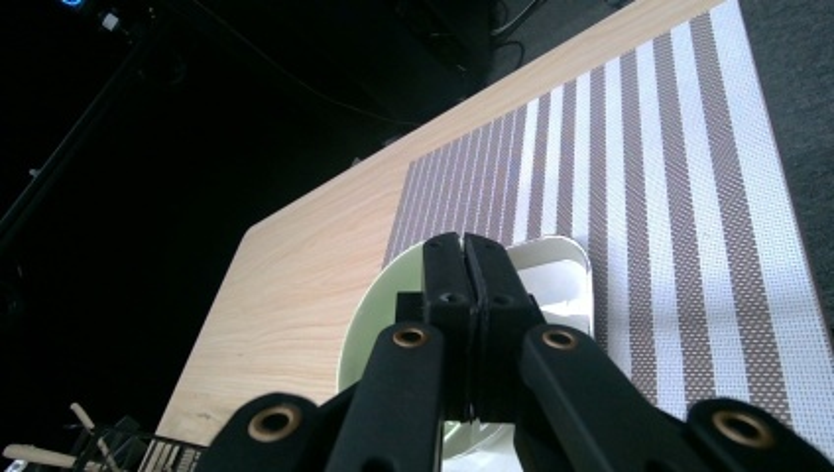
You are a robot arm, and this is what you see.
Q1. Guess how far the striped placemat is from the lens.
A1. About 0.247 metres.

